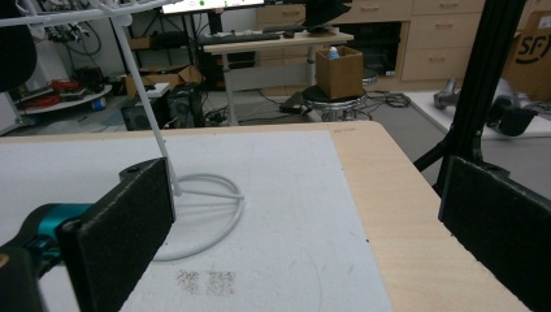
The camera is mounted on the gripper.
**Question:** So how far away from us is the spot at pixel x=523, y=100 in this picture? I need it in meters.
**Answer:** approximately 1.993 m

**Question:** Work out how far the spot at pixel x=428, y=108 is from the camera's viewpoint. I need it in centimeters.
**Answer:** approximately 217.4 cm

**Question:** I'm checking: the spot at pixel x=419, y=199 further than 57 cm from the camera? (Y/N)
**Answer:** N

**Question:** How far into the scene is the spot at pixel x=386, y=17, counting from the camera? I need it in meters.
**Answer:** approximately 2.385 m

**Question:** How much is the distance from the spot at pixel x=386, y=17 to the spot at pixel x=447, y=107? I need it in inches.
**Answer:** approximately 36.2 in

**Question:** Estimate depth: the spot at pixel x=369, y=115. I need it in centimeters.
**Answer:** approximately 220.4 cm

